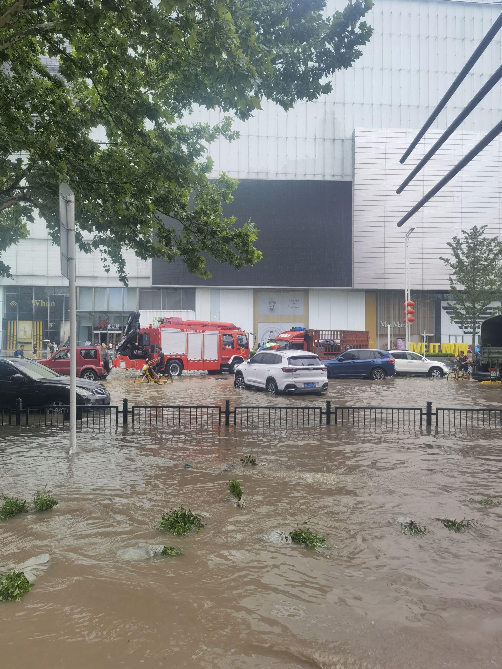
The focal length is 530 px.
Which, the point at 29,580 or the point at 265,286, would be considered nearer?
the point at 29,580

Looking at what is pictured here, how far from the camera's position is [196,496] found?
21.0 ft

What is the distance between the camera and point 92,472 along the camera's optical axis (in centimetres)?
748

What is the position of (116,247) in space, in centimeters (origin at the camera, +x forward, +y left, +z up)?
(1402, 355, 231)

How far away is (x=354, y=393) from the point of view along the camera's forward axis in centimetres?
2044

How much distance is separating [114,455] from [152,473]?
142cm

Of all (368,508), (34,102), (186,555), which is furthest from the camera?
(34,102)

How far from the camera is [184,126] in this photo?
15.0 m

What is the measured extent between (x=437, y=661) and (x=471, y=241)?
4498 cm

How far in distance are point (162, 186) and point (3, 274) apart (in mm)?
9191

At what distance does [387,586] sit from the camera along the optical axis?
411cm

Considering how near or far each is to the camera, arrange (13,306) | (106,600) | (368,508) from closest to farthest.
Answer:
(106,600), (368,508), (13,306)

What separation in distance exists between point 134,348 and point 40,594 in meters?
27.5

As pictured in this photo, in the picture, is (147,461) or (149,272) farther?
(149,272)

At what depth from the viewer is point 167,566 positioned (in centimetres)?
435

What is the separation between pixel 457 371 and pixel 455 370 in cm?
36

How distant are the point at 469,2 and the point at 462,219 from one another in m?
24.6

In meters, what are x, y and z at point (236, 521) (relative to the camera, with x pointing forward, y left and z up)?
(5.46, 0.15, -1.93)

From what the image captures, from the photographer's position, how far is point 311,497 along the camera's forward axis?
6.39 meters

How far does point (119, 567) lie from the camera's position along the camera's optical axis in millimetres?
4309

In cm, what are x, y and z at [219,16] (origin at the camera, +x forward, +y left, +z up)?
(634, 38, 382)

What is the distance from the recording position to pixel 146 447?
9492mm

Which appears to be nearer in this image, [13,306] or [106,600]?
[106,600]
